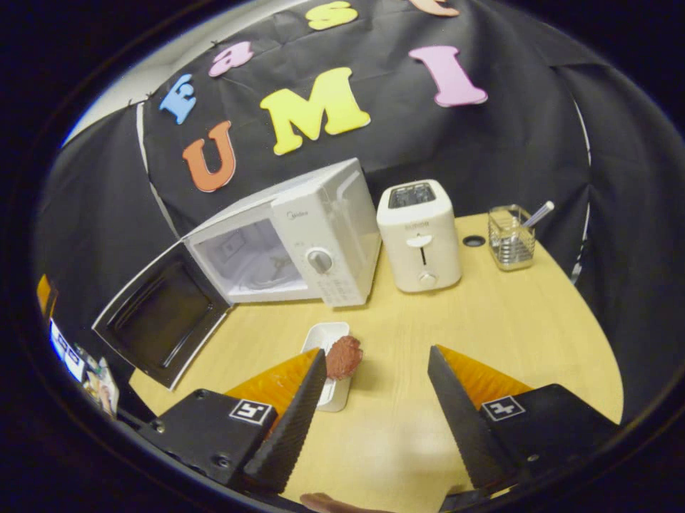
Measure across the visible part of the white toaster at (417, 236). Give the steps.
Actual span: about 12.1 cm
Opposite edges: (383, 243), (454, 229)
Span in pixels = sqrt((454 - 383)^2 + (243 - 229)^2) = 72 px
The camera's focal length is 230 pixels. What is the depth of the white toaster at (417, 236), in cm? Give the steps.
Depth = focal length * actual span / span in pixels = 230 * 12.1 / 72 = 38.7 cm
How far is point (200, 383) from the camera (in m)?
0.329
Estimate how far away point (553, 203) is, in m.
0.569
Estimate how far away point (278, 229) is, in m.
0.368
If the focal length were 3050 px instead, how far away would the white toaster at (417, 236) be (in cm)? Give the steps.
Depth = focal length * actual span / span in pixels = 3050 * 12.1 / 72 = 512.6 cm
